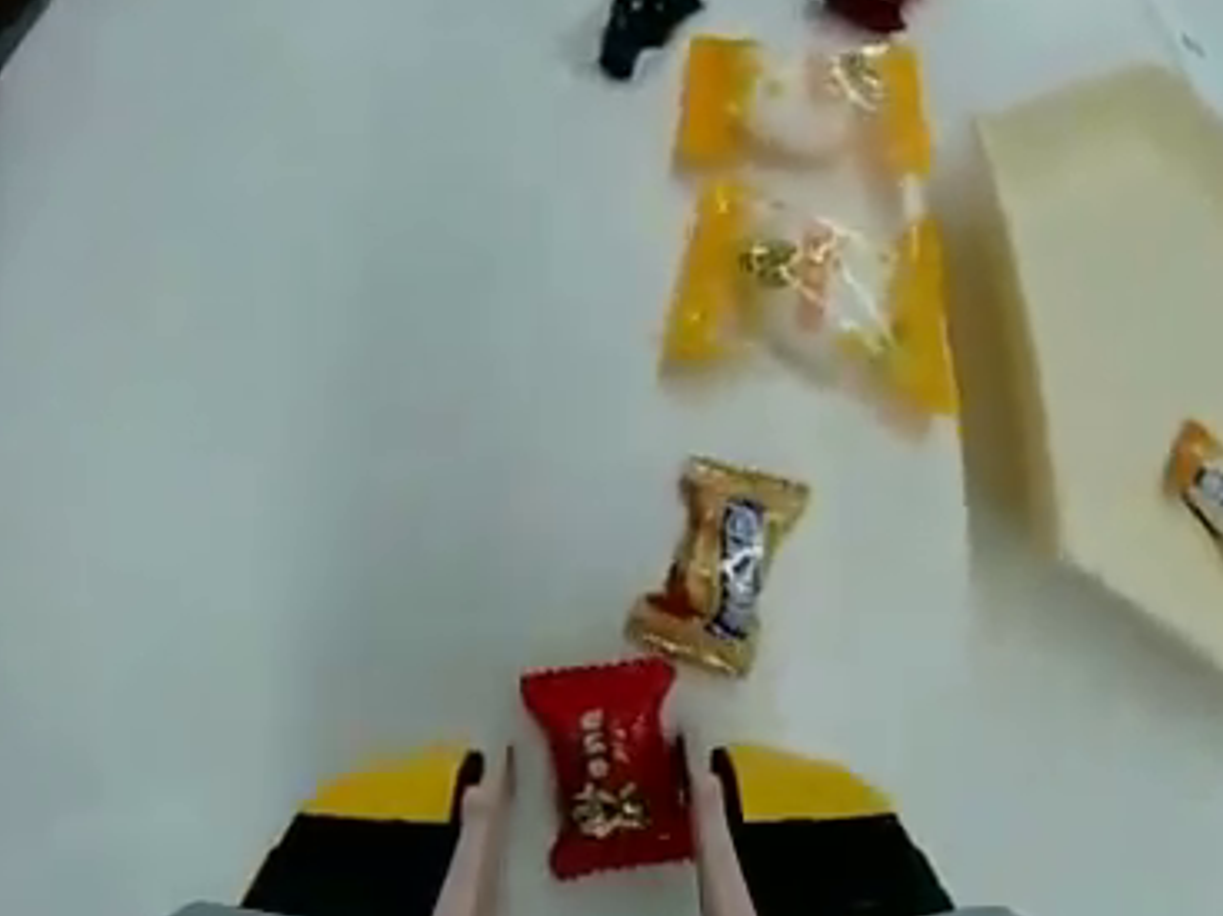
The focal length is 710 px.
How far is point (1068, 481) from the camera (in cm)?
15.0
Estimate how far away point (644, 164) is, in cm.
18.3
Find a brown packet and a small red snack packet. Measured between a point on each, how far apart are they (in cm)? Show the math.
Brown packet: at (698, 617), depth ≈ 14.0 cm
Small red snack packet: at (618, 767), depth ≈ 12.7 cm
Difference across the image ≈ 3.2 cm
Depth difference = 14.0 - 12.7 = 1.3 cm
Straight-line distance = √(difference across the image² + depth difference²) = √(3.2² + 1.3²) = 3.5 cm
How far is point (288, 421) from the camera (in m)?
0.159
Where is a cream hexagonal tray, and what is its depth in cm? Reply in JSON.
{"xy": [1178, 284], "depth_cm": 16.9}
